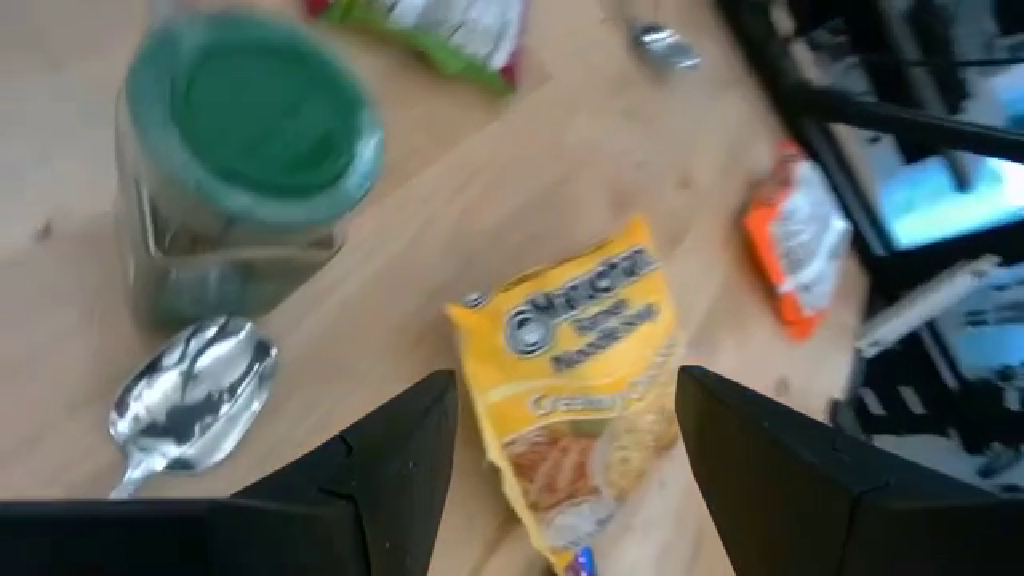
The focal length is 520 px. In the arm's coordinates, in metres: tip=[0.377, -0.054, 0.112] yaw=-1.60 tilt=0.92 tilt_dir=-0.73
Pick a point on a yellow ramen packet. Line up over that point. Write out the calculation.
Yellow ramen packet: at (570, 335)
Spot straight below the gripper: (339, 416)
Gap right in the image ≈ 0.081 m
Gap up in the image ≈ 0.035 m
Image right, in the arm's axes = (cos(yaw), sin(yaw)) = (cos(-1.60), sin(-1.60)) = (-0.029, -1.000)
Image up, in the arm's axes = (-sin(yaw), cos(yaw)) = (1.000, -0.029)
Move = gap right × image right + gap up × image up = 0.081 × (-0.029, -1.000) + 0.035 × (1.000, -0.029) = (0.033, -0.082) m
New position = tip + move = (0.377, -0.054) + (0.033, -0.082) = (0.410, -0.136) m
Distance to move = √(0.033² + (-0.082)²) = 0.088 m
Lined up before the move (within 0.02 m)? 0.088 ≥ 0.02, so no
